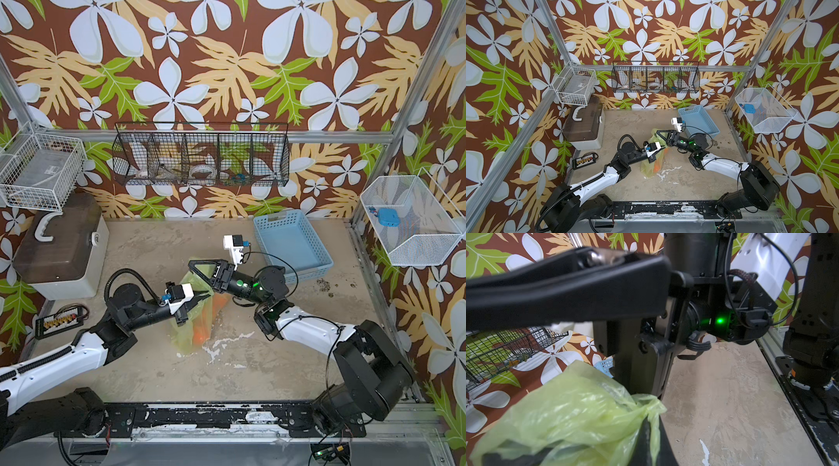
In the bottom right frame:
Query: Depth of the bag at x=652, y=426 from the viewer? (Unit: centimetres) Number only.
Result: 7.8
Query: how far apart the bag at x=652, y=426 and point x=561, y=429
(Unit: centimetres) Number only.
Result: 4.9
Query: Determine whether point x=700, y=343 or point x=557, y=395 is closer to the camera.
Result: point x=557, y=395
